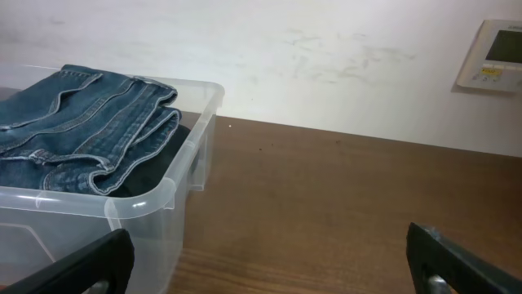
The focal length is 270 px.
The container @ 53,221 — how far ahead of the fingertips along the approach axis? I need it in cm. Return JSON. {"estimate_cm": 7.1}
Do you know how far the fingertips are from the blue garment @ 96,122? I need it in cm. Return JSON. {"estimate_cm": 25.9}
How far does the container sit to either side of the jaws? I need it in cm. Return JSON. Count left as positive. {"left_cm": 14.3}
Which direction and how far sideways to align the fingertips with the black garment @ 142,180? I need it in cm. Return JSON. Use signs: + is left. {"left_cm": 11.2}
